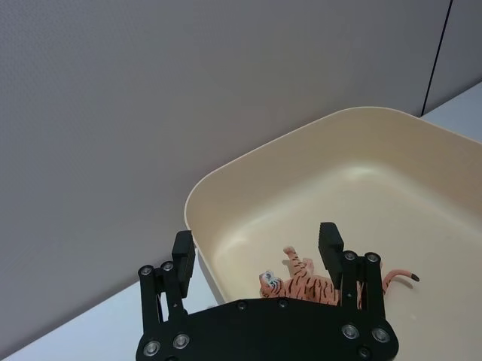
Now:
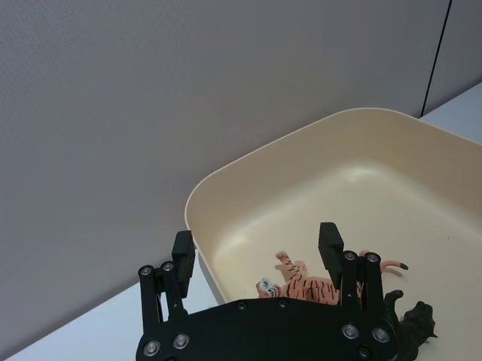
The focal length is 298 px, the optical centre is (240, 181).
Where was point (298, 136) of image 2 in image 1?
[298, 135]
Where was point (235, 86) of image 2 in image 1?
[235, 84]
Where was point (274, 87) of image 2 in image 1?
[274, 86]
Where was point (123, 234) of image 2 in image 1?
[123, 233]
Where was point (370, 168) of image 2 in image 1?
[370, 167]
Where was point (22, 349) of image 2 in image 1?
[22, 348]
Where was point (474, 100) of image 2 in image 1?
[475, 99]
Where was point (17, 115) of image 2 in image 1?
[17, 113]
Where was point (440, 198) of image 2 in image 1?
[440, 197]
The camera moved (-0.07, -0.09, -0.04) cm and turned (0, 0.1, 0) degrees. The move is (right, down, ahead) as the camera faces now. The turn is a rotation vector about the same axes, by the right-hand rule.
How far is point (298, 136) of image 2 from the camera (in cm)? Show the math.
Same point in image 1: (298, 135)
Lens distortion: small
Corrected for the turn = (298, 135) rotated by (0, -0.1, 0) degrees = (297, 135)
Parallax in x = 297 − 298 = -1 px, too small to triangulate
Depth ≈ 28.5 cm
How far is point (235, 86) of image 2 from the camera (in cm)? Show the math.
Same point in image 1: (235, 84)
Lens distortion: small
Corrected for the turn = (235, 84) rotated by (0, -0.1, 0) degrees = (234, 84)
Parallax in y = 84 − 86 = -2 px, too small to triangulate
Depth ≈ 23.2 cm
